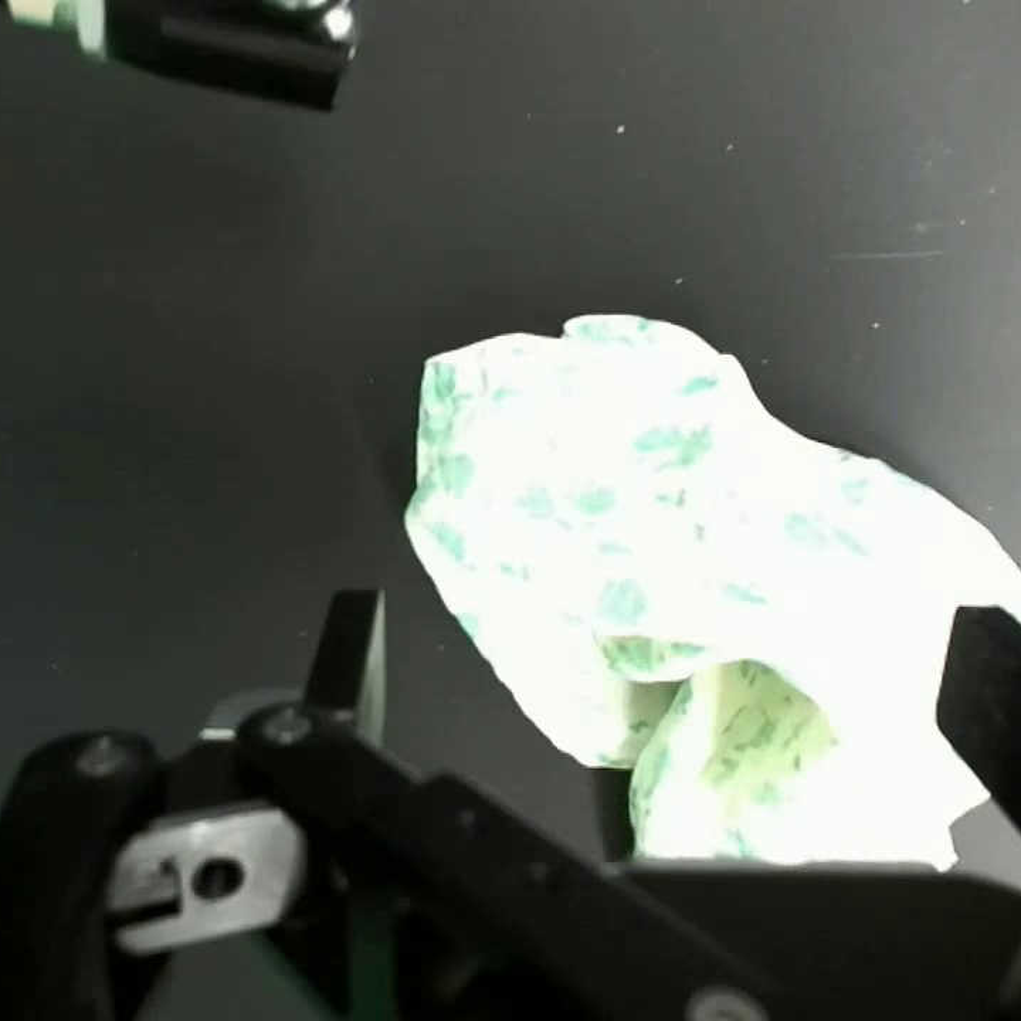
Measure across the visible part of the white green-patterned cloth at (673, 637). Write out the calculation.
Real size ≈ 11.9 cm
Edges: (590, 763), (806, 438)
Size in pixels = √((806 − 590)² + (763 − 438)²) = 390 px
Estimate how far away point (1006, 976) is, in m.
0.081
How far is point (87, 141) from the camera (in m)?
0.322
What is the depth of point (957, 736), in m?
0.154
